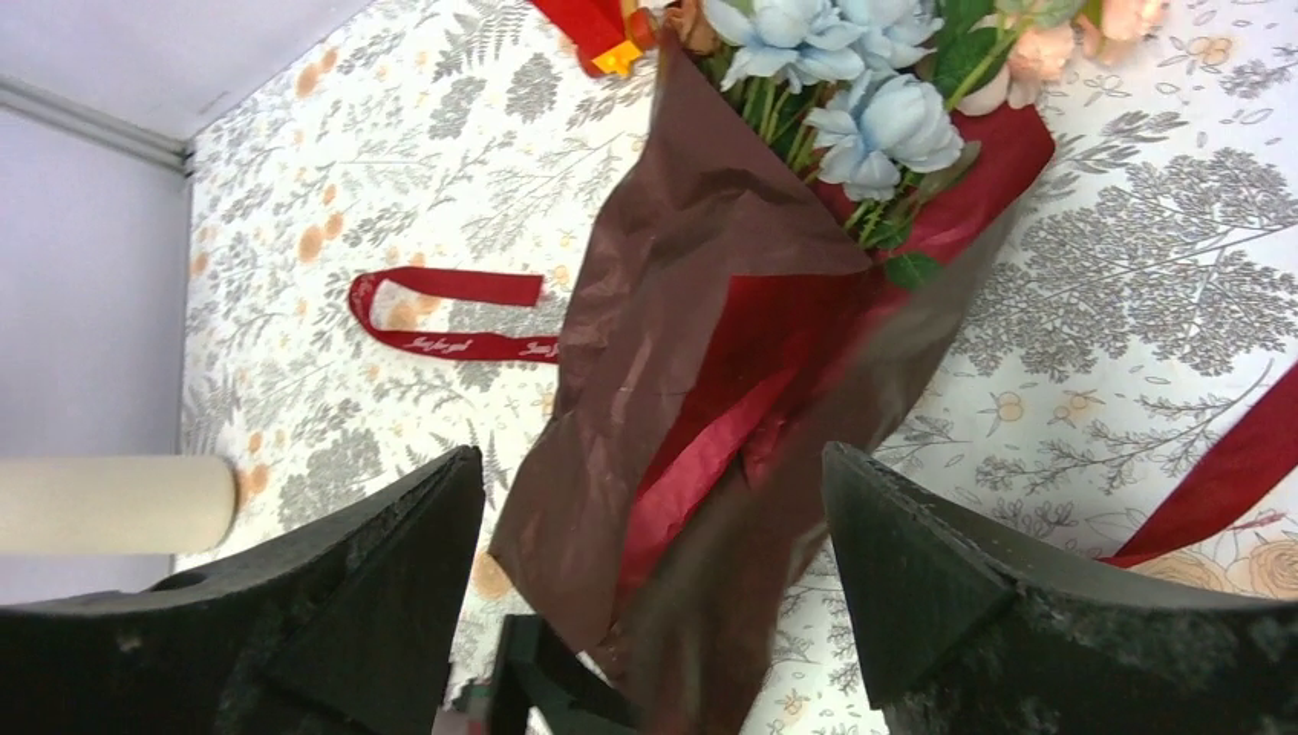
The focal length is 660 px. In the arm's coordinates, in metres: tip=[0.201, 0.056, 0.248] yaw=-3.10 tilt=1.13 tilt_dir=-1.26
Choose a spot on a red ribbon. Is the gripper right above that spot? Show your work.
Red ribbon: pixel (1251, 460)
Going straight down, the gripper lands at: (885, 476)
Offset right in the picture ≈ 0.154 m
Offset up in the picture ≈ 0.004 m
Picture right, in the arm's axes = (cos(yaw), sin(yaw)) = (cos(-3.10), sin(-3.10)) = (-0.999, -0.042)
Picture up, in the arm's axes = (-sin(yaw), cos(yaw)) = (0.042, -0.999)
Move = offset right × picture right + offset up × picture up = 0.154 × (-0.999, -0.042) + 0.004 × (0.042, -0.999) = (-0.154, -0.010) m
Goal = tip + move = (0.201, 0.056) + (-0.154, -0.010) = (0.047, 0.046) m
Distance to move = √((-0.154)² + (-0.010)²) = 0.154 m
Lined up (within 0.02 m)? 0.154 ≥ 0.02, so no
